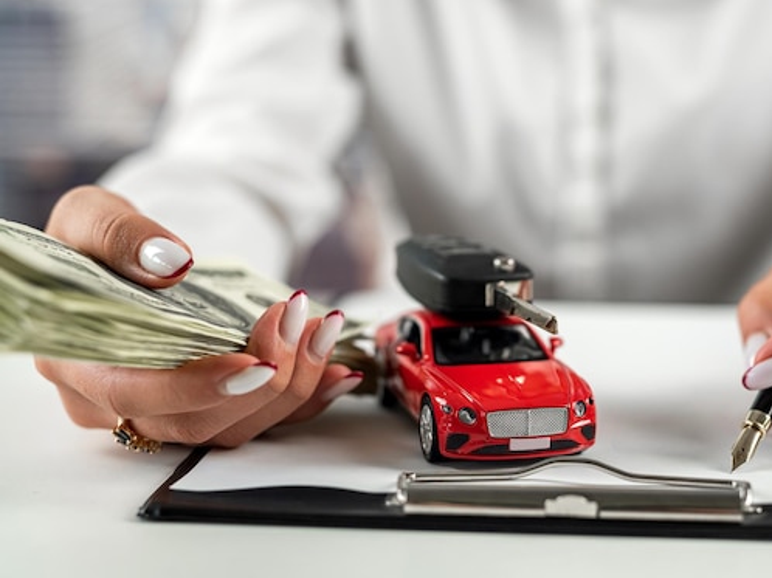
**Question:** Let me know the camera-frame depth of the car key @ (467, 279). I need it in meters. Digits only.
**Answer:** 0.525

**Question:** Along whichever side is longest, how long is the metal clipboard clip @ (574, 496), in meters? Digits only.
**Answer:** 0.096

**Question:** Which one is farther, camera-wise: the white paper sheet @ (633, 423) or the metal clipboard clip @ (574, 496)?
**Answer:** white paper sheet

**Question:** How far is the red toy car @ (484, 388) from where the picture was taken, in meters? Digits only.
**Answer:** 0.499

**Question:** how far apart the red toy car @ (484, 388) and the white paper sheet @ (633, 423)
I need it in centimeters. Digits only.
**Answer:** 7.2

